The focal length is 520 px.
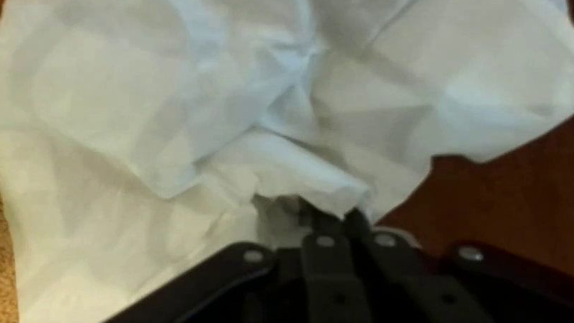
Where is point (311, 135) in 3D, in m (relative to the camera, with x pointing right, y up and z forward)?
(0.006, 0.007, 0.143)

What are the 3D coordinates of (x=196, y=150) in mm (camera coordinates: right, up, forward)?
(-24, 3, 137)

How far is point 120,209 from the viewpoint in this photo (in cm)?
14.5

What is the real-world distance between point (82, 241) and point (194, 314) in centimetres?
6.4

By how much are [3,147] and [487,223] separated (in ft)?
0.51

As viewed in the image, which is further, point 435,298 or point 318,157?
point 318,157

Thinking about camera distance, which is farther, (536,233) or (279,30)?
(536,233)

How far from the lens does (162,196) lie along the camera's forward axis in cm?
14.1

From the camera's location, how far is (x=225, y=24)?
0.422ft

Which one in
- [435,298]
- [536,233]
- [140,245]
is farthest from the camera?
[536,233]

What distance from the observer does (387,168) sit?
14.4cm

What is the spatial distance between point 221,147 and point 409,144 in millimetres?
50

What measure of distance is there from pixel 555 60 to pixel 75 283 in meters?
0.14

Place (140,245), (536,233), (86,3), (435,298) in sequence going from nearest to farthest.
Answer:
(435,298) → (86,3) → (140,245) → (536,233)

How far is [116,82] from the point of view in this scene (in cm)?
13.0

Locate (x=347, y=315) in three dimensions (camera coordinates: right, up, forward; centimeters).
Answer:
(1.0, -2.7, 9.5)

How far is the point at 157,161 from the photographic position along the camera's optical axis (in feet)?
0.45

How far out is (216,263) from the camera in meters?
0.12

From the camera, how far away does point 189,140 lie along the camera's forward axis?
135 mm

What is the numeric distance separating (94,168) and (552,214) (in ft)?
0.49

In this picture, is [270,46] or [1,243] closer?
[270,46]

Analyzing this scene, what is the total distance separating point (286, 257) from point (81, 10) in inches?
3.13

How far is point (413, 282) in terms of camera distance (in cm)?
10.6
